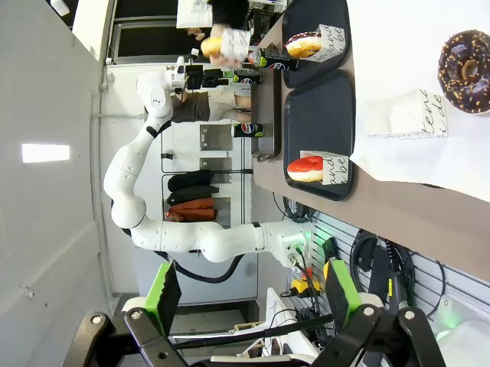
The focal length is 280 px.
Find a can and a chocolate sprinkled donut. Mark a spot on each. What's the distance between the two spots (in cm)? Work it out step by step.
Can: at (242, 130), depth ≈ 98.0 cm
Chocolate sprinkled donut: at (465, 53), depth ≈ 19.6 cm
Difference across the image ≈ 24.9 cm
Depth difference = 98.0 - 19.6 = 78.4 cm
Distance = √(difference across the image² + depth difference²) = √(24.9² + 78.4²) = 82.3 cm
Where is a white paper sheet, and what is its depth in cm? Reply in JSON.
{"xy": [399, 36], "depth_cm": 30.5}
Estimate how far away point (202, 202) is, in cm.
411.1
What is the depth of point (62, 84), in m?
2.442
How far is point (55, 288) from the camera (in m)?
2.279
